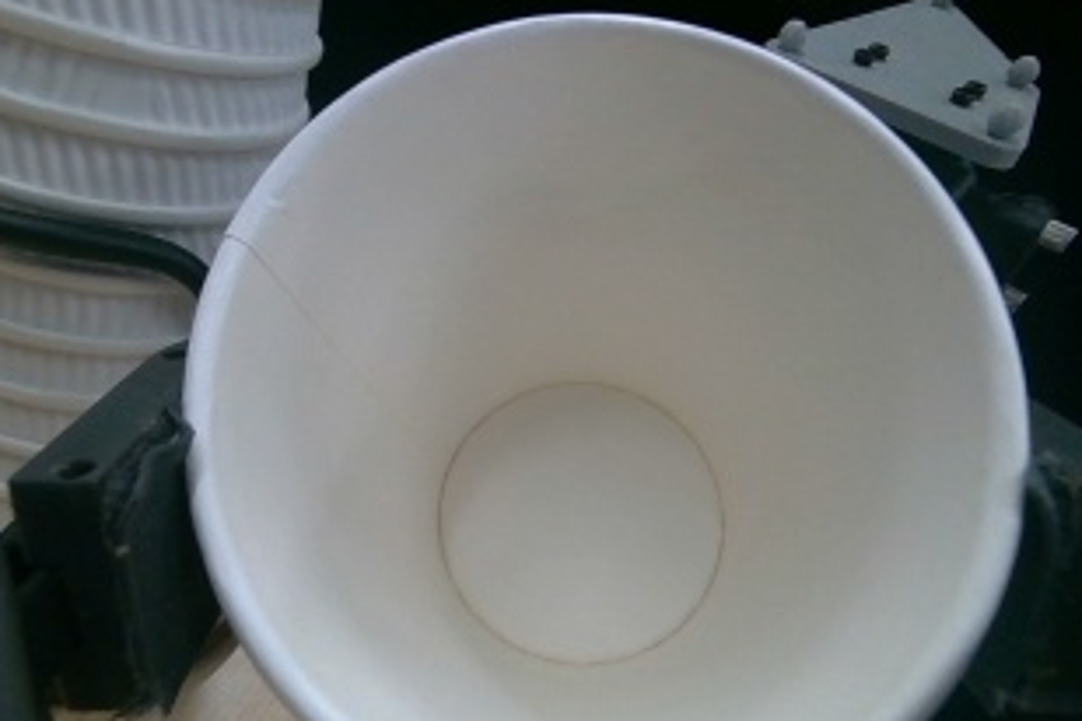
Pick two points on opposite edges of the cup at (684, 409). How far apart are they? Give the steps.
Real span ≈ 8.6 cm
Endpoints: (187, 409), (1020, 409)
Span in the image = 1020 - 187 = 833 px
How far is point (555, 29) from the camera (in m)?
0.094
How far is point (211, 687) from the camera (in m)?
0.209
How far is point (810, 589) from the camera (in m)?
0.095
